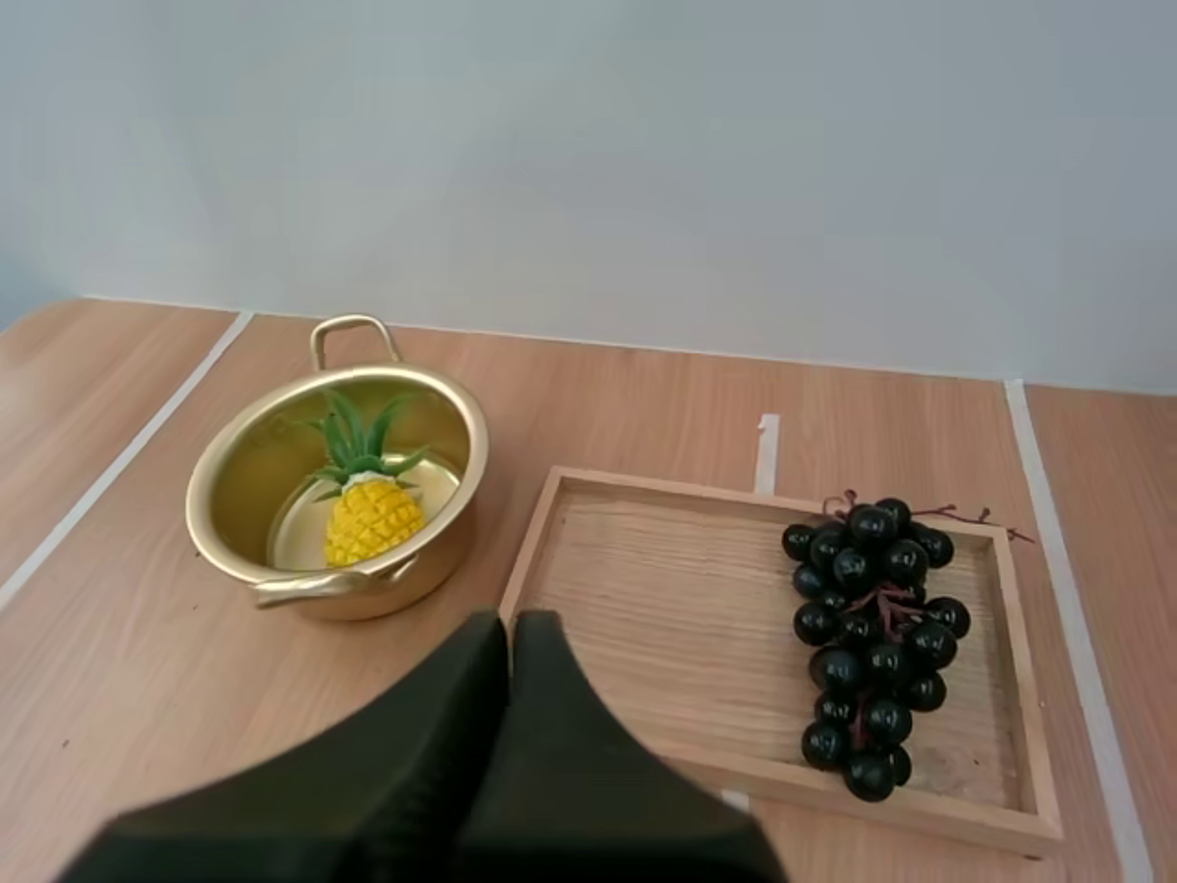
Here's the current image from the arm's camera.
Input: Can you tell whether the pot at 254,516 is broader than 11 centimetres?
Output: yes
